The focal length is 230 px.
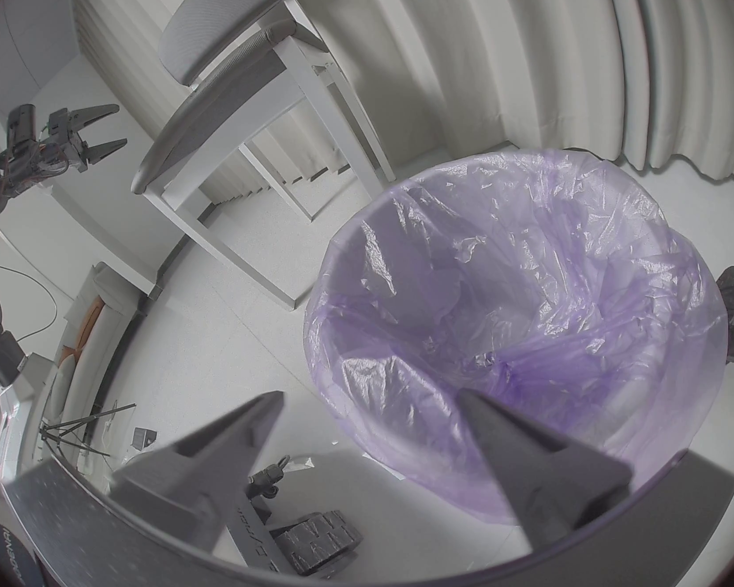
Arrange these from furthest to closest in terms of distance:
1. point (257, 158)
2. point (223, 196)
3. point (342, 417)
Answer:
point (223, 196) > point (257, 158) > point (342, 417)

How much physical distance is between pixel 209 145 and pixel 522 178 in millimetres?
377

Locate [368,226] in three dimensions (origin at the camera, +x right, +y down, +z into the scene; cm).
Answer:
(0.1, -5.6, 18.7)

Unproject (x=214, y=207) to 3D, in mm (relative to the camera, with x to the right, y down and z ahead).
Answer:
(-1864, -1024, 2349)

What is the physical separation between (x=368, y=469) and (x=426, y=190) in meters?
0.356

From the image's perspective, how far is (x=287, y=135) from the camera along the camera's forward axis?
845 mm

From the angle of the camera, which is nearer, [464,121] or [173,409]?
[464,121]

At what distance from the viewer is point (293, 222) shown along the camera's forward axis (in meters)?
0.860

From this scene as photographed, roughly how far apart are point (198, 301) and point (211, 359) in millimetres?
516

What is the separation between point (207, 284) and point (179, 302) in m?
0.382

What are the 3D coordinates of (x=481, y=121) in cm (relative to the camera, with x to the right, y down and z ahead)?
(29.1, -43.1, 44.8)

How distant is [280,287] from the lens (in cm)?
64.9

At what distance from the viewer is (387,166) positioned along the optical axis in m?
0.644

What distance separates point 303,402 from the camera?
1.293 feet

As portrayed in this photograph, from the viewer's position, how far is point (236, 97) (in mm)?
192

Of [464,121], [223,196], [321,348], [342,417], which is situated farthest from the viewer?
[223,196]

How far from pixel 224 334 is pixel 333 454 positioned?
0.570m

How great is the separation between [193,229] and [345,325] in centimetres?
41.0

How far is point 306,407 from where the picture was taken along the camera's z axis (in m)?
0.386

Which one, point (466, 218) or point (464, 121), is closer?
point (466, 218)

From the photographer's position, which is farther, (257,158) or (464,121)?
(257,158)

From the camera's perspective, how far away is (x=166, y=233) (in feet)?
6.357

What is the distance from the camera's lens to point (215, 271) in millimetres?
1080
